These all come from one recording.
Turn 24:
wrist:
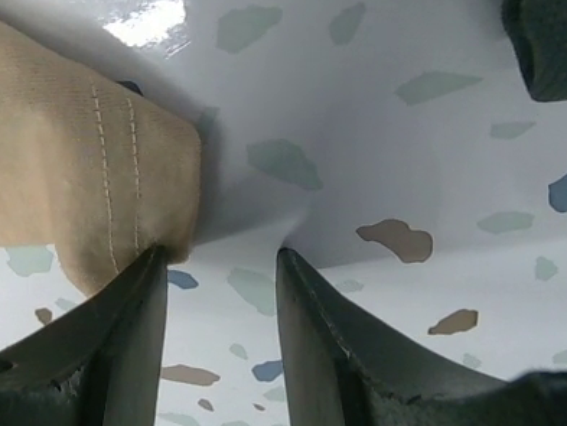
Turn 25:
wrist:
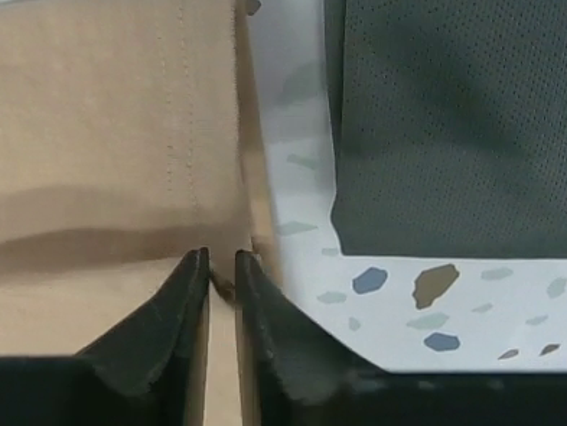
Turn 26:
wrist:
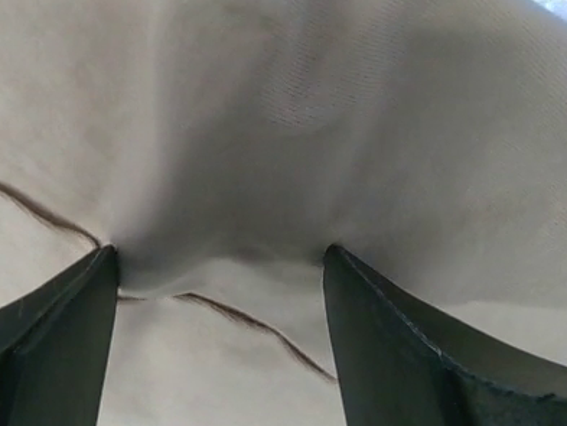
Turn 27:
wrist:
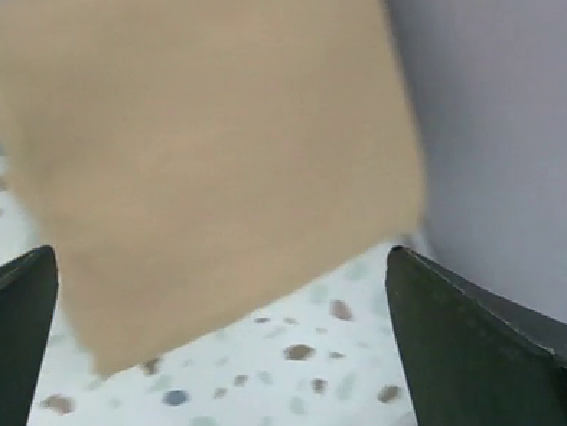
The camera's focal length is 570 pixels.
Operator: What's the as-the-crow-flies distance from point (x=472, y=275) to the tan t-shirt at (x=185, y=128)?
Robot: That's roughly 0.270m.
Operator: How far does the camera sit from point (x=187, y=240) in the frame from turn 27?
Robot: About 0.306m from the camera.
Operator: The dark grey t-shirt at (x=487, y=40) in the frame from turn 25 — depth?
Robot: Approximately 0.143m.
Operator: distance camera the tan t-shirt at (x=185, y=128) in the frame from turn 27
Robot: About 0.294m from the camera.
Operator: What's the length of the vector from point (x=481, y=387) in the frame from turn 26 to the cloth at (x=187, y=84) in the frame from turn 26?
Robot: I get 0.084m.
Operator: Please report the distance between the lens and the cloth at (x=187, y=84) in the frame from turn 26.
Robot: That's 0.120m.
